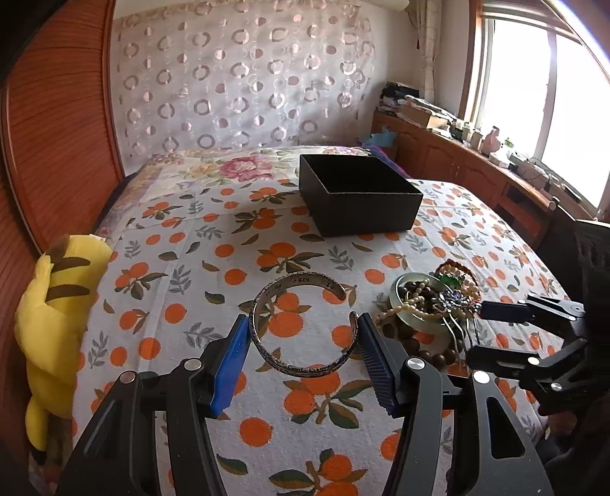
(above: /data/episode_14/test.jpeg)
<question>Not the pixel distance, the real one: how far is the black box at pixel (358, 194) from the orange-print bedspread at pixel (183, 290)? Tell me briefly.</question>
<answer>Estimated: 198 millimetres.</answer>
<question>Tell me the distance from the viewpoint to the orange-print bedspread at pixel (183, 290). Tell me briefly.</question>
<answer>198 millimetres or so.</answer>
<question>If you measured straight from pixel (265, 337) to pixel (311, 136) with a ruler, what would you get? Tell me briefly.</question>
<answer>Just about 2179 millimetres.</answer>
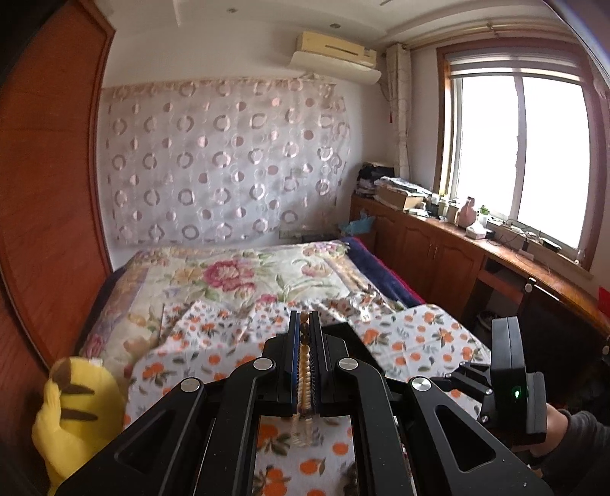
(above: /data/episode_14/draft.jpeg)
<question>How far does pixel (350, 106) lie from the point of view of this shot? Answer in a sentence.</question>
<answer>Its depth is about 1934 millimetres.</answer>
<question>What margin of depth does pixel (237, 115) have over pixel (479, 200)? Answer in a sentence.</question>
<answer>It's 274 millimetres deeper.</answer>
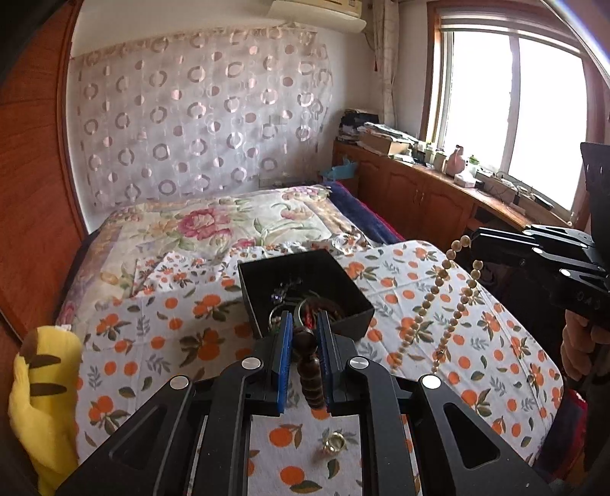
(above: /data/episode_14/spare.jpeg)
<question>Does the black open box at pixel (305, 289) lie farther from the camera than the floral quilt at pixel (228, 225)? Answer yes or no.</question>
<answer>No.</answer>
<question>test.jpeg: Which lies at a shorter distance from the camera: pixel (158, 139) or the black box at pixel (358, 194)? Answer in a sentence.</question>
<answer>That's the black box at pixel (358, 194).</answer>
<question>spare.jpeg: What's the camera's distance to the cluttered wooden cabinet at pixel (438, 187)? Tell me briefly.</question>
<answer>Depth: 1250 millimetres.</answer>
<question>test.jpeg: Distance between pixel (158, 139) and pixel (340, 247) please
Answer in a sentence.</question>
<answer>They're about 2124 millimetres apart.</answer>
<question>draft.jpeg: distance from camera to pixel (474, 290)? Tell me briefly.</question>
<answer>1184 millimetres.</answer>
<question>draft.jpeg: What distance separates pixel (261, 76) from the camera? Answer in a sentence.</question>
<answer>It's 1565 millimetres away.</answer>
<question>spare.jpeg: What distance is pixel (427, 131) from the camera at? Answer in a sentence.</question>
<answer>It's 1566 millimetres away.</answer>
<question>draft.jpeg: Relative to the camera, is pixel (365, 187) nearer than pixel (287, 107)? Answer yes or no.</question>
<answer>No.</answer>
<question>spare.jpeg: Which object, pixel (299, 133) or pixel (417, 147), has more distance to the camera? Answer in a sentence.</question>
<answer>Pixel (299, 133) is further away.</answer>
